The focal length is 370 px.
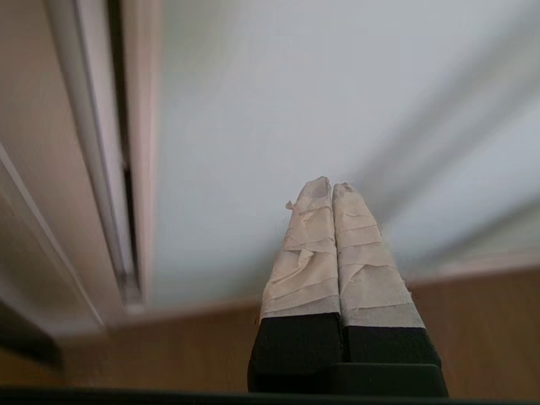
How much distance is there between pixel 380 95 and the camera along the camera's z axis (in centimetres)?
34.0

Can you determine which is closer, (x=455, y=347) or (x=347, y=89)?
(x=347, y=89)

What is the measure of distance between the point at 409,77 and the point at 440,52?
0.032 metres

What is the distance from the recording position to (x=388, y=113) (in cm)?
36.4

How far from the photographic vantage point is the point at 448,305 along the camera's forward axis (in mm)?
1188

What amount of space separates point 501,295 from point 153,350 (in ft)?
3.945

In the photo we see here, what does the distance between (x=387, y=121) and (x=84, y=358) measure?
2.700 ft

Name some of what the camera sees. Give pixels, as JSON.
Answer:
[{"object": "door glass", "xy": [280, 113]}]

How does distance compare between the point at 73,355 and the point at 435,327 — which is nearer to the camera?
the point at 73,355

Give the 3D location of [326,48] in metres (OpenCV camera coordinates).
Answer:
(0.045, -0.121, 0.289)

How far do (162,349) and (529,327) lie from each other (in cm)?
126.5

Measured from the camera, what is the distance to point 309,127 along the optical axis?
36.6 centimetres

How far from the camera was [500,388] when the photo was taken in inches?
43.26

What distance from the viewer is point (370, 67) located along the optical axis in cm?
31.0

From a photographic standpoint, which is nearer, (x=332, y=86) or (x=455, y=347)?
(x=332, y=86)

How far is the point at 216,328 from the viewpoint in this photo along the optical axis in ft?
3.097

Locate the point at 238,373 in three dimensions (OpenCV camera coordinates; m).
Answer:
(-0.075, 0.419, 0.893)

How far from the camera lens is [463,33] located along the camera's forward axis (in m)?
0.298
